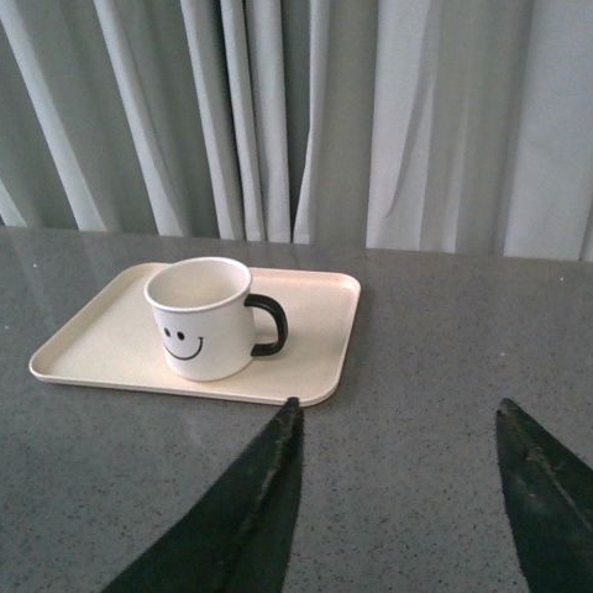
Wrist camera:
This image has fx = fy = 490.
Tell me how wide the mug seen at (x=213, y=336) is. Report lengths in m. Just about 0.098 meters.
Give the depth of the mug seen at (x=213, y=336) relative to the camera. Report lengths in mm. It's roughly 432 millimeters from the lens.
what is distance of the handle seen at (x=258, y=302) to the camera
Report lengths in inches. 17.5 inches from the camera.
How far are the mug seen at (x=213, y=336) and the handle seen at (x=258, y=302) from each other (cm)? It comes to 5.0 centimeters.
